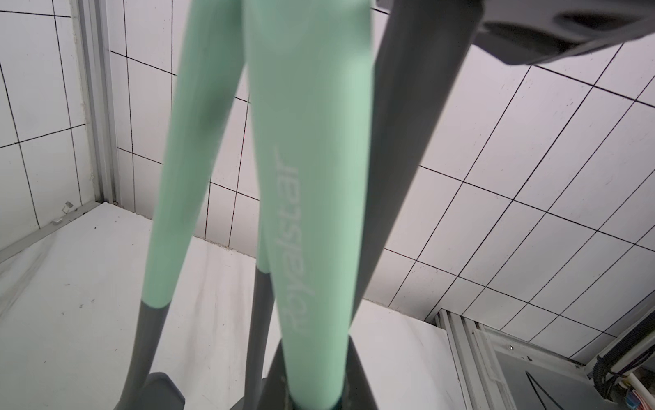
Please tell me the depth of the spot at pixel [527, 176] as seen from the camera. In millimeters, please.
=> 423
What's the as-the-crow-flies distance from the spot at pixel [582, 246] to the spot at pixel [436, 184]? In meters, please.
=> 0.251
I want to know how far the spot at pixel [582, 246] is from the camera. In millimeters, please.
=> 461
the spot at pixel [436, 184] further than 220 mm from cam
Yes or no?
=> Yes
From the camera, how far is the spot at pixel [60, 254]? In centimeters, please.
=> 39.6
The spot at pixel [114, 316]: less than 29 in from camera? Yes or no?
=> Yes
